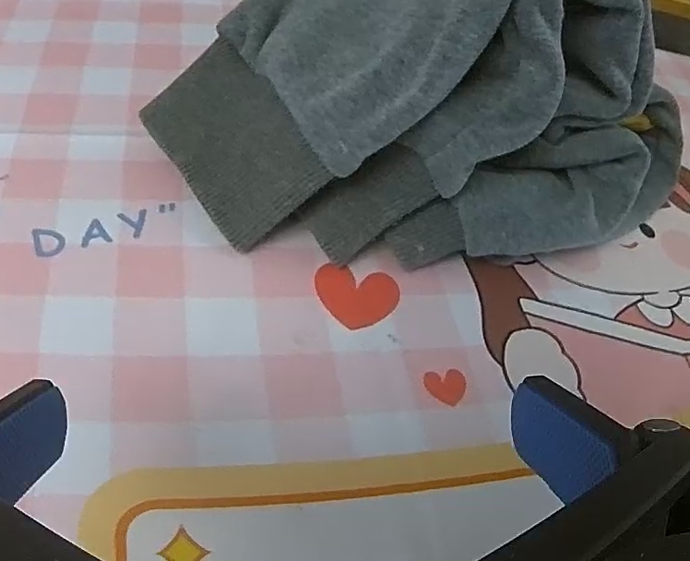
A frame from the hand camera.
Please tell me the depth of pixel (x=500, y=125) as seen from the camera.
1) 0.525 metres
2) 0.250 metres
2

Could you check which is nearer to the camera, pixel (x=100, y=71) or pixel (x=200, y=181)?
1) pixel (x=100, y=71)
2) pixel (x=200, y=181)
2

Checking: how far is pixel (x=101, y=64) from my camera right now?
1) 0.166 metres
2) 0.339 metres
2

